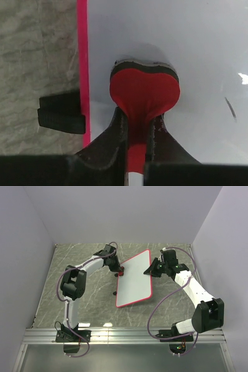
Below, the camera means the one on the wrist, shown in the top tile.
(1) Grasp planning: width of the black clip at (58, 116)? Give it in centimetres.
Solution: 2.7 centimetres
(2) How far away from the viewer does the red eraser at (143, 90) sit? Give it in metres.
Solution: 0.125 metres
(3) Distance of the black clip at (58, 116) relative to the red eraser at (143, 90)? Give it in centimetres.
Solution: 6.5 centimetres
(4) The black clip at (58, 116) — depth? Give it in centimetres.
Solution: 15.4 centimetres
